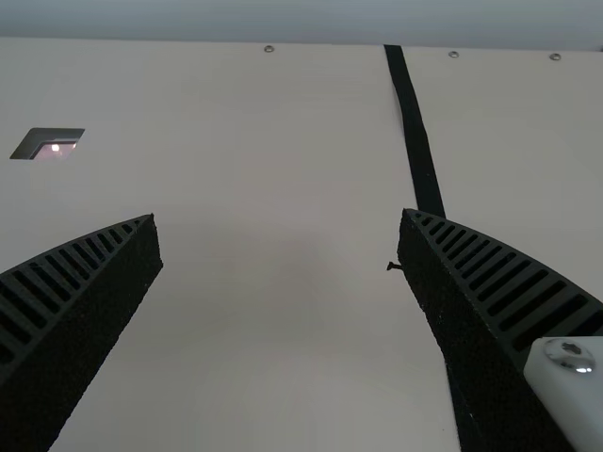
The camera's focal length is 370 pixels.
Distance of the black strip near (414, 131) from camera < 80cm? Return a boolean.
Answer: True
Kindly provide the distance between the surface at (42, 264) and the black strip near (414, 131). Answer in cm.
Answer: Approx. 39.3cm.
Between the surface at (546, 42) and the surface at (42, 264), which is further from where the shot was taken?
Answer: The surface at (546, 42).
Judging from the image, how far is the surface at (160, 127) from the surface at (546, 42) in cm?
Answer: Approx. 56.2cm.
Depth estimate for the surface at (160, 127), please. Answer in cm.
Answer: Approx. 41.6cm.
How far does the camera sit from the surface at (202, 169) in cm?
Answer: Approx. 37.8cm.
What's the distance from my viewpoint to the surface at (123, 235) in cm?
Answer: Approx. 10.4cm.
